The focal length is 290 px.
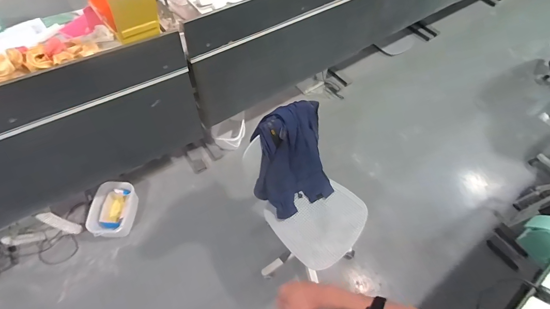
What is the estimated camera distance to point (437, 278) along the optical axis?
63.27 inches

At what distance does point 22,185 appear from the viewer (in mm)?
1453

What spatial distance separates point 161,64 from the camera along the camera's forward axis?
1.126m

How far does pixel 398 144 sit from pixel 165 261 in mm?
1659

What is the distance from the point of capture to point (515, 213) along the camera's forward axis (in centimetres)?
164.7

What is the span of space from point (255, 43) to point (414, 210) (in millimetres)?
1399

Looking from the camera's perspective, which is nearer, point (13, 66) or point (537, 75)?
point (13, 66)

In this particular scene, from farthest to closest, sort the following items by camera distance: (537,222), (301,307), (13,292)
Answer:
1. (13,292)
2. (537,222)
3. (301,307)

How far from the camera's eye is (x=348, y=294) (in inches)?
20.90

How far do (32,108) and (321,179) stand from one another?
4.002ft

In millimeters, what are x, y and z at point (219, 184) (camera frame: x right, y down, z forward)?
(-327, 180, 1729)

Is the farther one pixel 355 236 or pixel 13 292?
pixel 13 292

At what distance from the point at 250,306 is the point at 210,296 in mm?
274

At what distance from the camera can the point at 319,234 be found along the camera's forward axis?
3.776 ft

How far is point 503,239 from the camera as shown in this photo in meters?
1.604

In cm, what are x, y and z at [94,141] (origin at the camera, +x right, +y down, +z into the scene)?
(-107.9, -7.9, 173.8)

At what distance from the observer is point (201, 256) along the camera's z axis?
179.2 cm

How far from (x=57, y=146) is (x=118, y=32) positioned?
101.8 centimetres

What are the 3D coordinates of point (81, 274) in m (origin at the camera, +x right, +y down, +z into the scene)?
(-0.996, 0.616, 1.498)

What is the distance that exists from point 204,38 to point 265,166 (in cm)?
57.5

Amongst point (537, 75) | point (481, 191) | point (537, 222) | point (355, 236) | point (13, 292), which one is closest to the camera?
point (537, 222)

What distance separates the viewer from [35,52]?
88.5cm

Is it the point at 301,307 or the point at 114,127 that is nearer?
the point at 301,307
